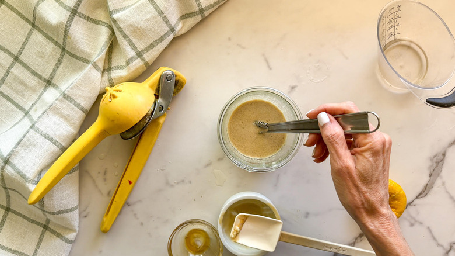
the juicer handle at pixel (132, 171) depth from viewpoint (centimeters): 54.0
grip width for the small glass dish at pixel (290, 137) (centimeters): 9.7
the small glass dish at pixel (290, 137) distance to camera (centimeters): 53.1
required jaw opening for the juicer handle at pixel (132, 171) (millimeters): 19
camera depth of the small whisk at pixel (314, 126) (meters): 0.442
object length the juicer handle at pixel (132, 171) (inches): 6.2
